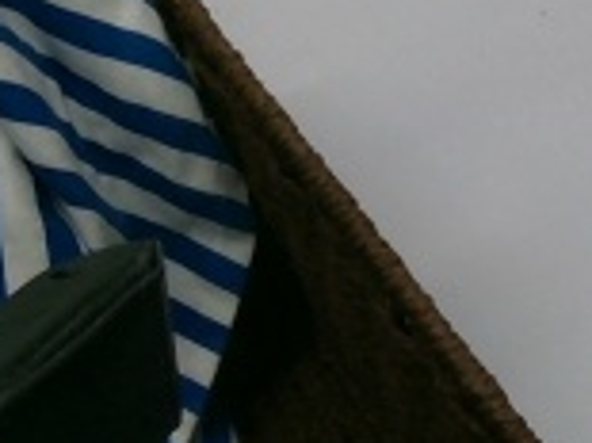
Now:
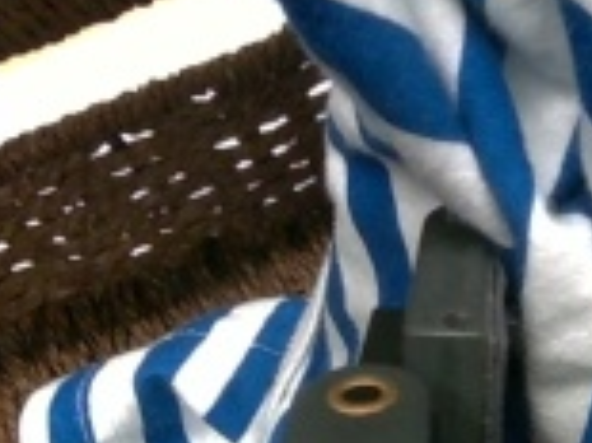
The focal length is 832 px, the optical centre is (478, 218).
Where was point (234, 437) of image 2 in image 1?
out of view
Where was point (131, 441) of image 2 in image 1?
out of view
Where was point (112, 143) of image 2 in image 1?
out of view
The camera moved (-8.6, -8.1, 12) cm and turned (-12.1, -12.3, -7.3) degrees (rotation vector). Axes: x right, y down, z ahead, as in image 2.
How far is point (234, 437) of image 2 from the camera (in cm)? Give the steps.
In image 1: out of view, so can't triangulate
Depth by eye ~ 18.1 cm
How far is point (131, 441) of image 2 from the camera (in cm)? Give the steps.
In image 1: out of view, so can't triangulate
Depth by eye ~ 17.8 cm
